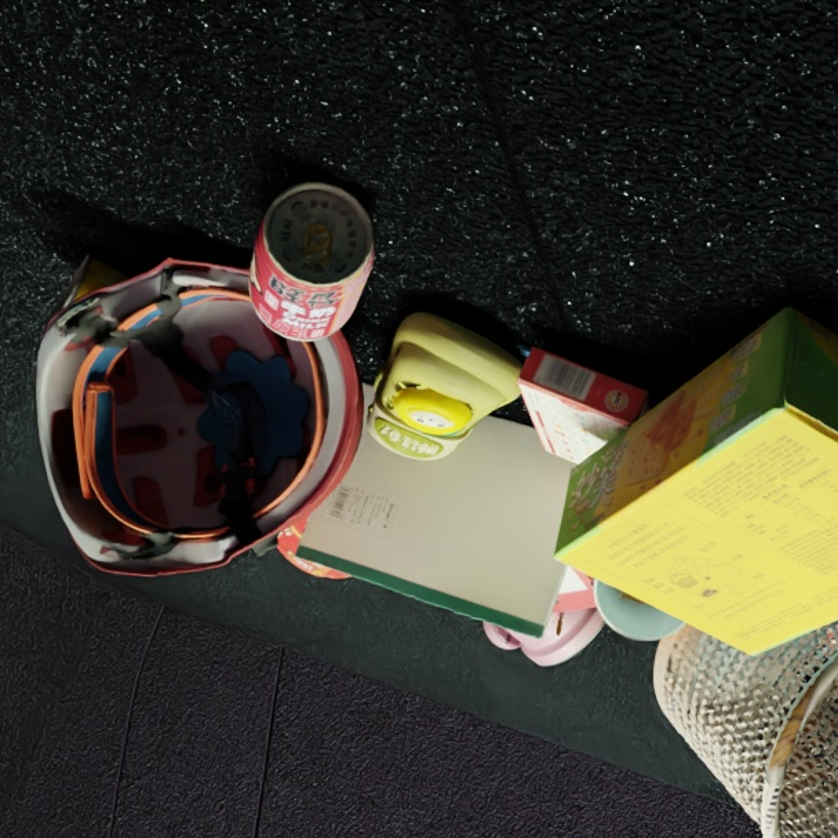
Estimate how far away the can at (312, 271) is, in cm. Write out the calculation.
Edges: (311, 182), (311, 341)
Actual size: about 9.1 cm
Apparent size = 341 - 182 = 159 px
Focal length: about 1260 px
Distance = focal length * actual size / apparent size = 1260 * 9.1 / 159 = 72.1 cm
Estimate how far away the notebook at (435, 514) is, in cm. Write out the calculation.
Edges: (309, 515), (555, 600)
Actual size: about 19.5 cm
Apparent size = sqrt((555 - 309)^2 + (600 - 515)^2) = 260 px
Distance = focal length * actual size / apparent size = 1260 * 19.5 / 260 = 94.5 cm
